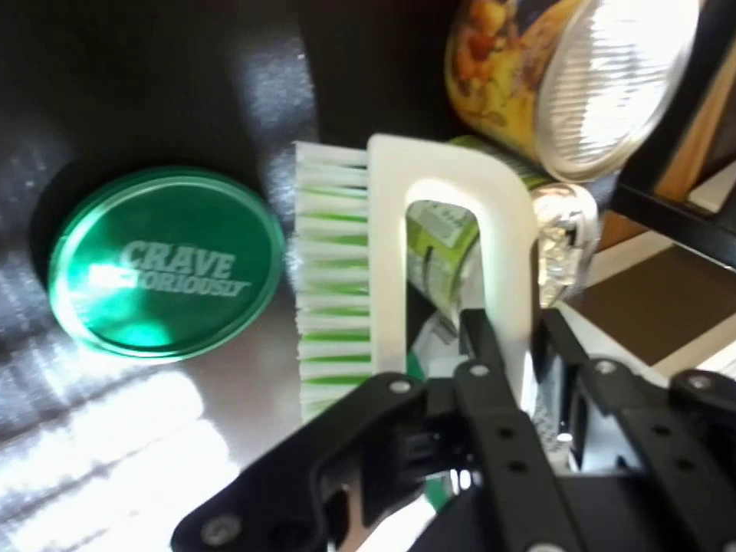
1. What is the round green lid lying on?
The round green lid is lying on a dark, shiny surface.
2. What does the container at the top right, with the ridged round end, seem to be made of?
Metal
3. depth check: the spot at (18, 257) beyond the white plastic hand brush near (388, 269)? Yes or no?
yes
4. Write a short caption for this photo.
Robot gripper at a scrubbing brush
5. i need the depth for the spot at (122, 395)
about 260 mm
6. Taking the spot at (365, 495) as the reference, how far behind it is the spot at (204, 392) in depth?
about 174 mm
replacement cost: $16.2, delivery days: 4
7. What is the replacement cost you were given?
The replacement cost is $16.2.
